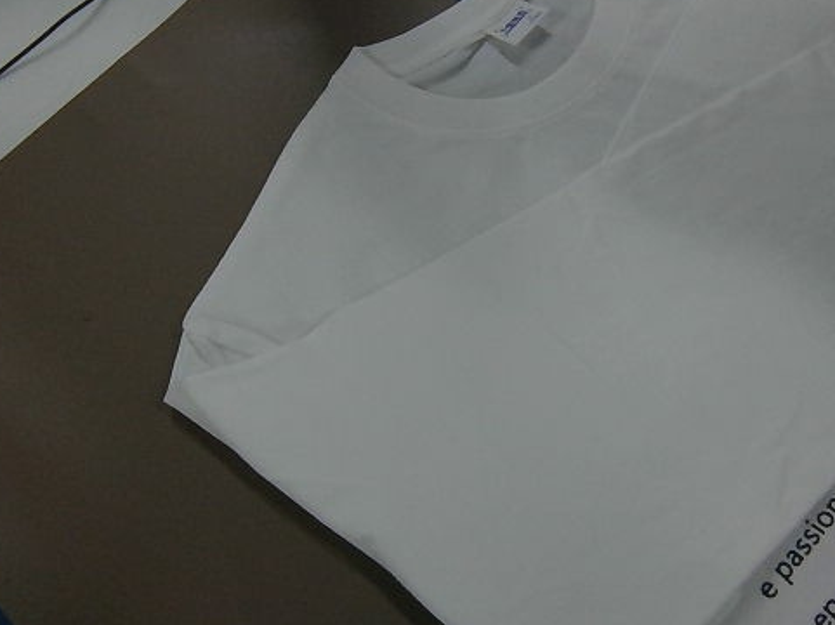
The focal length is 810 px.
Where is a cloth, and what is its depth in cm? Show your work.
Location: (570, 424)
Opposite edges: (549, 196), (743, 578)
Size in pixels = √((743 - 549)² + (578 - 196)²) = 428 px
Physical size ≈ 19.9 cm
Distance = focal length × physical size / size in pixels = 810 × 19.9 / 428 = 37.7 cm
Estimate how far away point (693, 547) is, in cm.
34.4
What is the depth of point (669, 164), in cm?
41.4
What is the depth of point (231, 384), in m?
0.394
